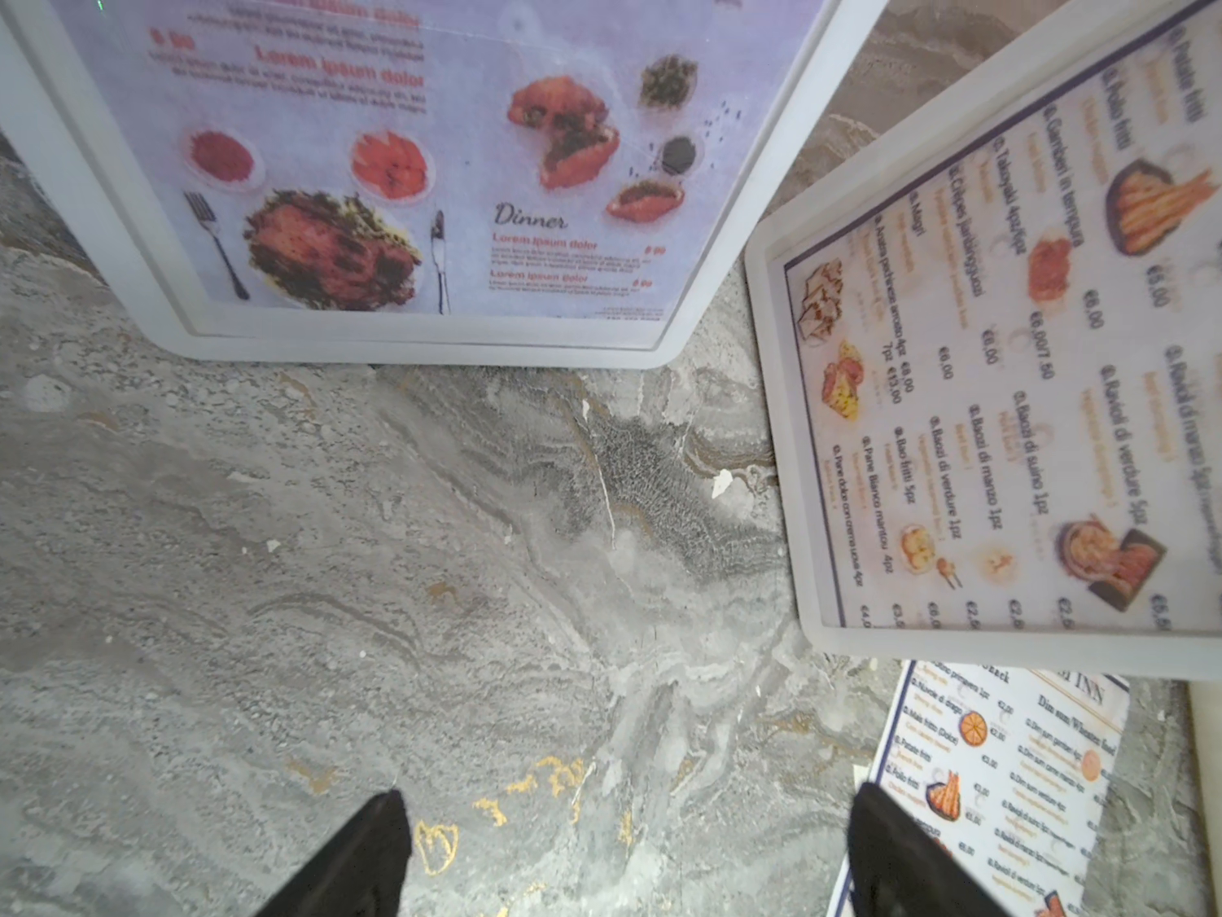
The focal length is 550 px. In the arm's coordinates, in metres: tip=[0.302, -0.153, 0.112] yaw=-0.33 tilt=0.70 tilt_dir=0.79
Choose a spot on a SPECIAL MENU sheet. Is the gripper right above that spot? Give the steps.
SPECIAL MENU sheet: pixel (1109, 334)
Going straight down, the gripper lands at: (528, 703)
Gap right in the image ≈ 0.125 m
Gap up in the image ≈ 0.094 m
Image right, in the arm's axes = (cos(yaw), sin(yaw)) = (cos(-0.33), sin(-0.33)) = (0.946, -0.324)
Image up, in the arm's axes = (-sin(yaw), cos(yaw)) = (0.324, 0.946)
Move = gap right * image right + gap up * image up = 0.125 * (0.946, -0.324) + 0.094 * (0.324, 0.946) = (0.149, 0.048) m
Target = tip + move = (0.302, -0.153) + (0.149, 0.048) = (0.451, -0.105) m
Length of the move = sqrt(0.149^2 + 0.048^2) = 0.157 m
Lined up (within 0.02 m)? 0.157 >= 0.02, so no
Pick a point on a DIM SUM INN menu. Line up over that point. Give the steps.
DIM SUM INN menu: pixel (463, 157)
Going straight down, the gripper lands at: (528, 703)
Gap right in the image ≈ -0.030 m
Gap up in the image ≈ 0.126 m
Image right, in the arm's axes = (cos(yaw), sin(yaw)) = (cos(-0.33), sin(-0.33)) = (0.946, -0.324)
Image up, in the arm's axes = (-sin(yaw), cos(yaw)) = (0.324, 0.946)
Move = gap right * image right + gap up * image up = -0.030 * (0.946, -0.324) + 0.126 * (0.324, 0.946) = (0.012, 0.129) m
Target = tip + move = (0.302, -0.153) + (0.012, 0.129) = (0.314, -0.024) m
Length of the move = sqrt(0.012^2 + 0.129^2) = 0.130 m
Lined up before moving (within 0.02 m)? 0.130 >= 0.02, so no
